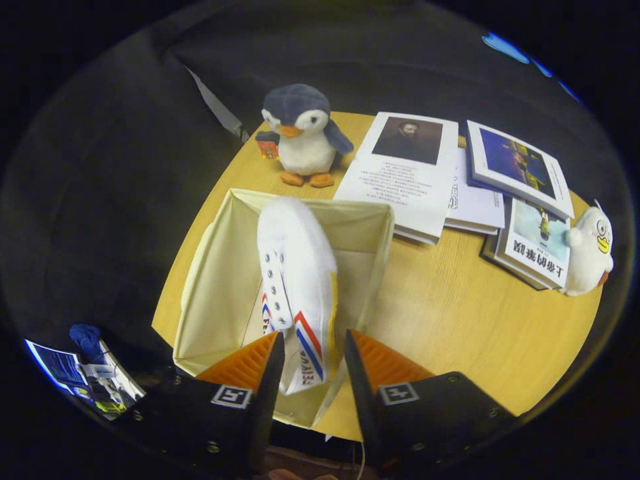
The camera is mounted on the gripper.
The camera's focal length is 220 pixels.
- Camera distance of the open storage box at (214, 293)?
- Maybe 10.2 inches.
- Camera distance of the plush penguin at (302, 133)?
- Maybe 11.5 inches.
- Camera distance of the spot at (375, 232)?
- Maybe 10.0 inches.
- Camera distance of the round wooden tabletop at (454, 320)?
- Maybe 10.9 inches.
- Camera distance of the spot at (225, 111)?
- Maybe 30.8 inches.
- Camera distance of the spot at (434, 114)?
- Maybe 16.1 inches.
